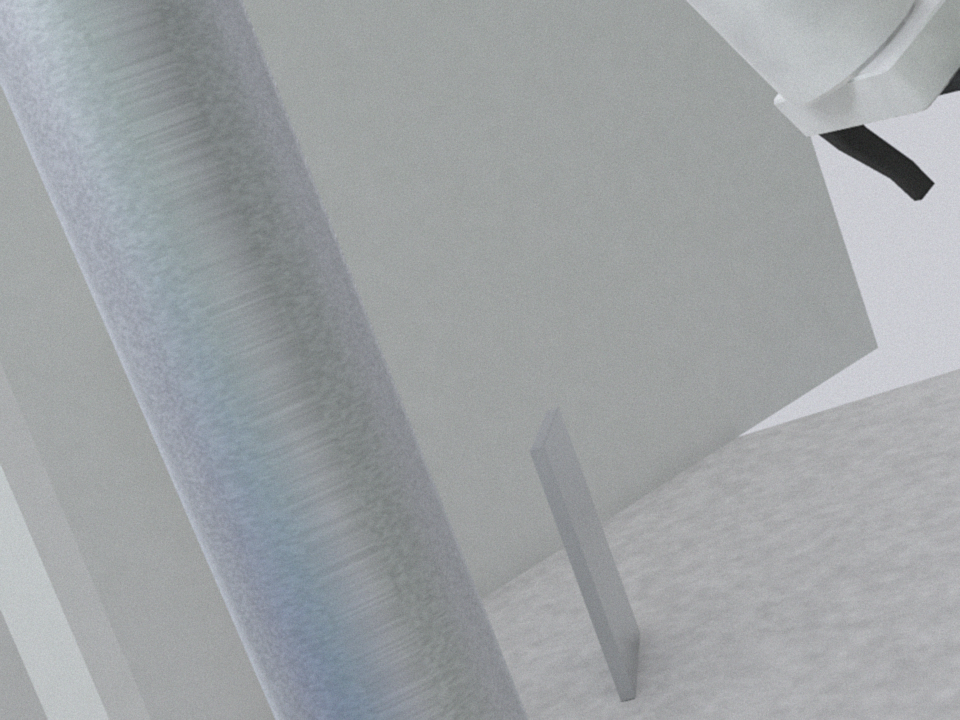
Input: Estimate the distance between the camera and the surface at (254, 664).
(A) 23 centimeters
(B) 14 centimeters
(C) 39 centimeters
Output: A
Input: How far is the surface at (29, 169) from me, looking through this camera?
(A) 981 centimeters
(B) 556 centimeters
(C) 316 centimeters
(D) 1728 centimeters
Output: C
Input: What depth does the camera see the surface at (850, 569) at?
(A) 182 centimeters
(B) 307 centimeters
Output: B
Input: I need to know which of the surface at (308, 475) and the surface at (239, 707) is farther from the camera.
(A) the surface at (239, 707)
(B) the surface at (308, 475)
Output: A
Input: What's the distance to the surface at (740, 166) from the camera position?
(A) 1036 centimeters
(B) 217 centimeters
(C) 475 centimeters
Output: C
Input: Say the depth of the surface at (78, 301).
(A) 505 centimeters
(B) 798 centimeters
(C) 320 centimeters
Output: C
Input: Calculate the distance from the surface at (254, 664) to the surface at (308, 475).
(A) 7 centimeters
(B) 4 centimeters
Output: B
